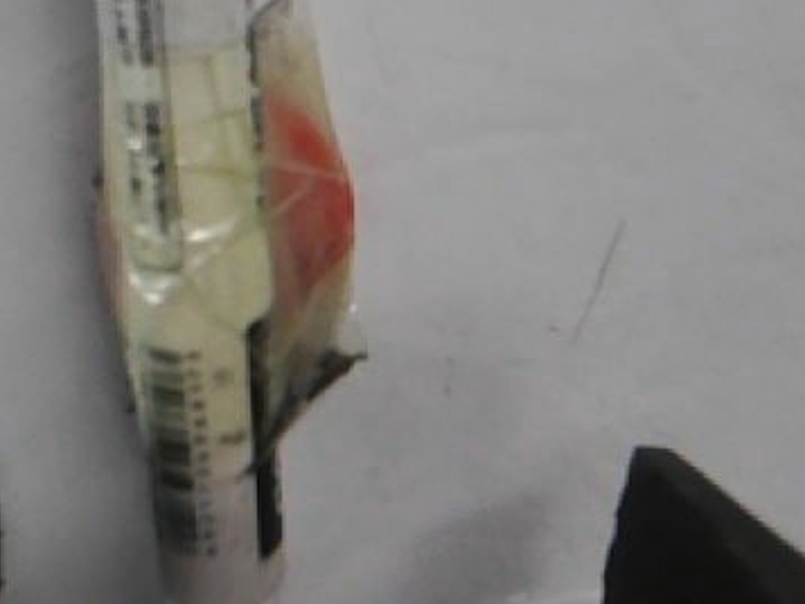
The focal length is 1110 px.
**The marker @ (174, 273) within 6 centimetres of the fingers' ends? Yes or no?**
yes

